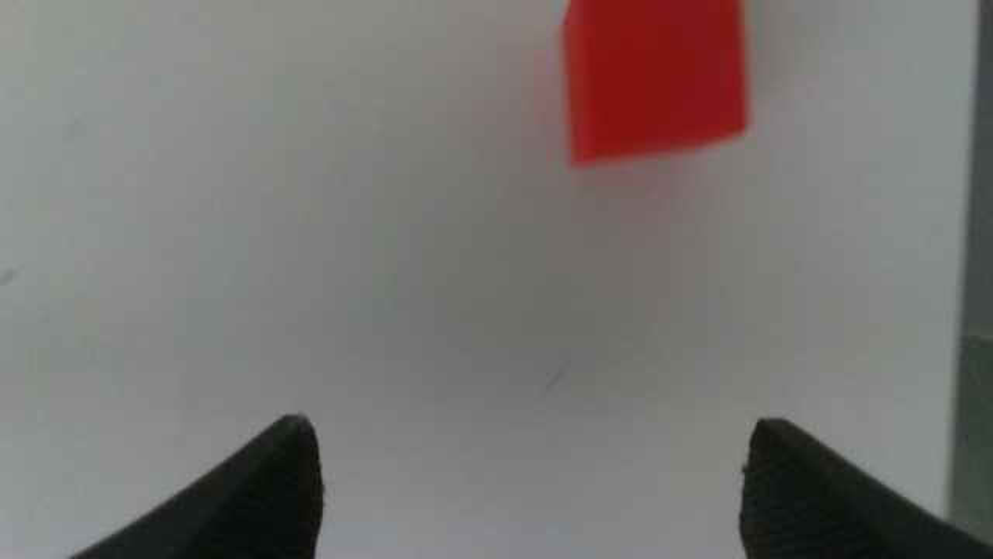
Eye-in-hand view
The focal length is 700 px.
Prompt: how do i move the hand so it points straight at the solid red block, left/right and up/down
Reply in plain English.
Response: 4.0 cm right and 6.5 cm up to line up with the solid red block.

Prompt: how far is the solid red block in front of gripper along the direction its pointing
Reply in plain English.
Response: 11.6 cm in the pointing direction.

